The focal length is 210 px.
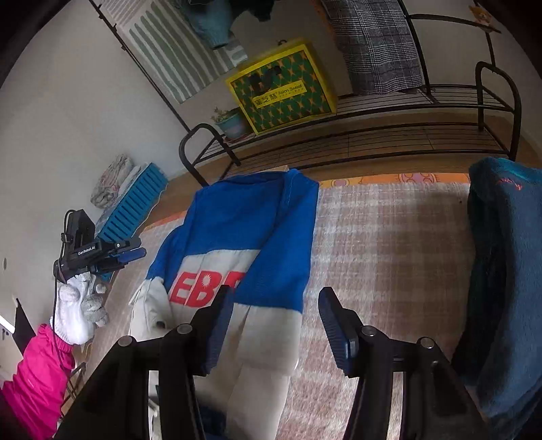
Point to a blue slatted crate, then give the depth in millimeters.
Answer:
(132, 202), 1666 millimeters

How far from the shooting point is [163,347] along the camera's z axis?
0.200ft

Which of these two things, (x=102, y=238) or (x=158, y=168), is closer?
(x=102, y=238)

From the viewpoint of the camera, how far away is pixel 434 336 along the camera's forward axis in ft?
0.38

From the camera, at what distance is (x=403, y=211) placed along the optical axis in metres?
0.20

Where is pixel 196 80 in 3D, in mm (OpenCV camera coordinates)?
(-327, -665, 662)

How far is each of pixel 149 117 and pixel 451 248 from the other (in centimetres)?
195.3

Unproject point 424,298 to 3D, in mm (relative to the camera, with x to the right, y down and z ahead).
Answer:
(131, 54, 139)

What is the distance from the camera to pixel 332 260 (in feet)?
0.68

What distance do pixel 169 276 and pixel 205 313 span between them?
10.14 inches

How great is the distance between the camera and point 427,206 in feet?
0.61

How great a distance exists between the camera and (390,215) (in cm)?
20.6

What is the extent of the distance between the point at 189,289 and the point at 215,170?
1.32 meters

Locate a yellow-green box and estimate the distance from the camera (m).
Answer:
(280, 91), 0.583 m

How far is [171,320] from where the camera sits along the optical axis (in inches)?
9.43

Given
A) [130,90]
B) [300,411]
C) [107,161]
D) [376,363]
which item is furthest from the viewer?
[107,161]

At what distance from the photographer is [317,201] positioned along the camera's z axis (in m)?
0.27

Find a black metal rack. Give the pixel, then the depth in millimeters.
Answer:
[372, 135], 812 millimeters

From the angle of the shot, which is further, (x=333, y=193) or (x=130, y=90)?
(x=130, y=90)

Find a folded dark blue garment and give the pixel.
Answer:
(504,270)

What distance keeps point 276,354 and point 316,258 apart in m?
0.11
